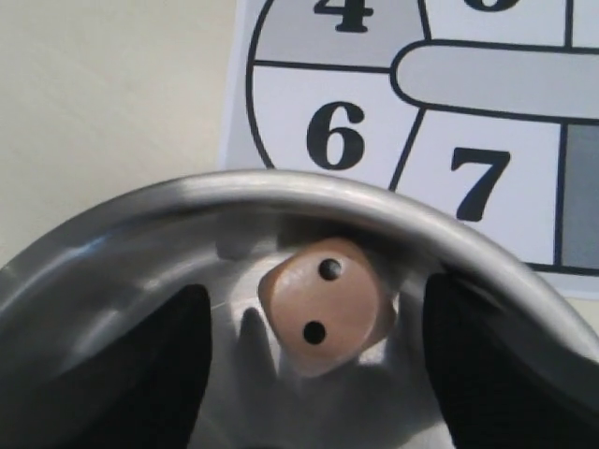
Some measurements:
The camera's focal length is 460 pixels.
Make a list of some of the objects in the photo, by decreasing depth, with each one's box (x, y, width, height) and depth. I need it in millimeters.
1. printed number sheet: [220, 0, 379, 299]; 149 mm
2. metal bowl: [0, 170, 599, 279]; 124 mm

